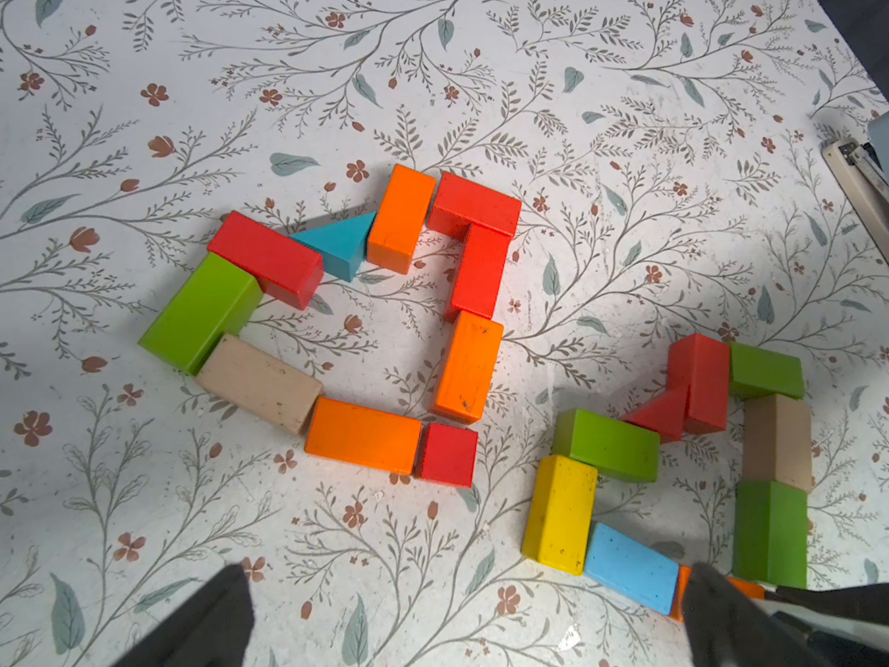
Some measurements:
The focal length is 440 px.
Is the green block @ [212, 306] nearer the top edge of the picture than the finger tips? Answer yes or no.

yes

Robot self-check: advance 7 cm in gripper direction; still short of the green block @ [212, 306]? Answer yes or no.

yes

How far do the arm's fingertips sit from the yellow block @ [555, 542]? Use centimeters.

17.7

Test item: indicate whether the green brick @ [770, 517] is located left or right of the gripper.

right

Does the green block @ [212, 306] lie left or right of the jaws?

left

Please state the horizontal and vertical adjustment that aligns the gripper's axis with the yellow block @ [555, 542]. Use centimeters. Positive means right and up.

5.2, -12.6

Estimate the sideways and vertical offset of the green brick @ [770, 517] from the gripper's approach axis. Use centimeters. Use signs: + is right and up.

20.1, -14.5

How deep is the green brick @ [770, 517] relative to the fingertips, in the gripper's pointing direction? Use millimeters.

147

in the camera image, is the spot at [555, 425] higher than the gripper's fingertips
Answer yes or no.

yes

